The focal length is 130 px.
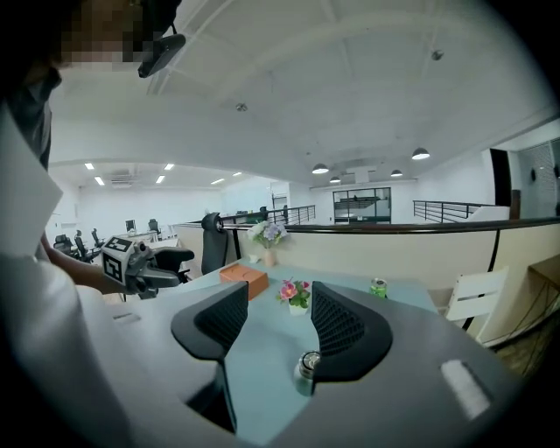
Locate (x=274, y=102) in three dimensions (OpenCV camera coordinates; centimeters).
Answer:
(-14.4, -267.9, 248.8)

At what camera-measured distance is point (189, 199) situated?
658.9 centimetres

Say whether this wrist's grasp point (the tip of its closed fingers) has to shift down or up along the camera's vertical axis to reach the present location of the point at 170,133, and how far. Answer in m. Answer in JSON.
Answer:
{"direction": "up", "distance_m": 1.600}

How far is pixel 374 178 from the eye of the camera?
595.0 cm

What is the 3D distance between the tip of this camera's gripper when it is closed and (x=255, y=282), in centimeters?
54.8

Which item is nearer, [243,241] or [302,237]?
[302,237]

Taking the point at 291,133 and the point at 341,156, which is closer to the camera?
the point at 291,133

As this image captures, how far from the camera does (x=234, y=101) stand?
2256mm

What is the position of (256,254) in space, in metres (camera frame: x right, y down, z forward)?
(-0.186, 0.286, 1.006)

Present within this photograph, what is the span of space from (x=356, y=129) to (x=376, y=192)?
3907 millimetres

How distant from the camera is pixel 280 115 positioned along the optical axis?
2.905 metres

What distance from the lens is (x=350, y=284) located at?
0.573 metres

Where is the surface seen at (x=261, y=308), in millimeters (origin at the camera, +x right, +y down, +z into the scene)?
(-81, 382, 487)

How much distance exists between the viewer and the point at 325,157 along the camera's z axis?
18.114 ft

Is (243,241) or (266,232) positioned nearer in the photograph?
(266,232)

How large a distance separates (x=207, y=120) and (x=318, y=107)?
265.1 centimetres

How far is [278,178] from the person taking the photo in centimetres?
469.9

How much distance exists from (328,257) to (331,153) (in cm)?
570.7

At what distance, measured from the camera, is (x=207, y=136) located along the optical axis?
2.342 metres

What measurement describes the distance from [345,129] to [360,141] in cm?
112.5

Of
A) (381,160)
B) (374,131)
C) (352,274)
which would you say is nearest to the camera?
(352,274)

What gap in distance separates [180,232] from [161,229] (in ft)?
18.680

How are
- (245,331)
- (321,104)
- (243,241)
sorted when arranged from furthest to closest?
(321,104) → (243,241) → (245,331)

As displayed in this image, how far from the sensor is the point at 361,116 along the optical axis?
2.845m

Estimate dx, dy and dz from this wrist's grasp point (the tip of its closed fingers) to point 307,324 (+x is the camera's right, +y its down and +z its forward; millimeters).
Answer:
(103, 323, 280)

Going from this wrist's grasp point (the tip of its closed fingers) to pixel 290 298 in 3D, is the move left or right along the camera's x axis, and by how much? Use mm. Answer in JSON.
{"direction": "right", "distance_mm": 42}

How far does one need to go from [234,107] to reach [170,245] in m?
3.121
